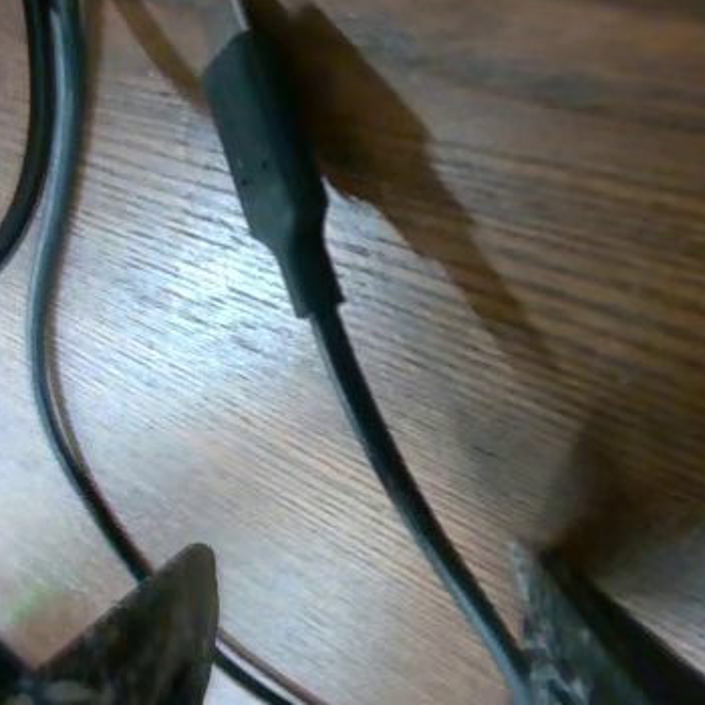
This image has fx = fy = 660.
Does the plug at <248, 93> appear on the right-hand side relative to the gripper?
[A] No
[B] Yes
A
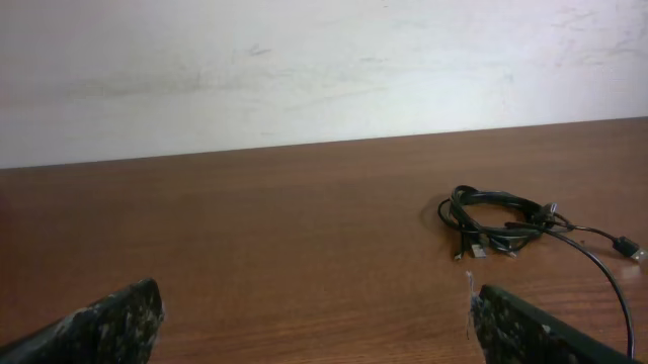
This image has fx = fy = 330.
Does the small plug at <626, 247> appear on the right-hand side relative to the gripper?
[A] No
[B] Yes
B
